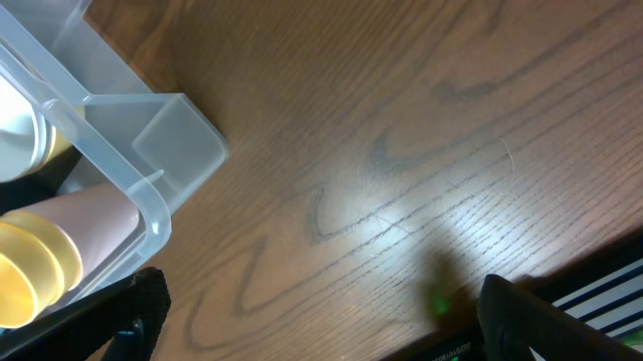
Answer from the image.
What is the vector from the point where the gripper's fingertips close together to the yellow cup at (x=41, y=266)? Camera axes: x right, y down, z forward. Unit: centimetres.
[-18.3, 2.3, 11.8]
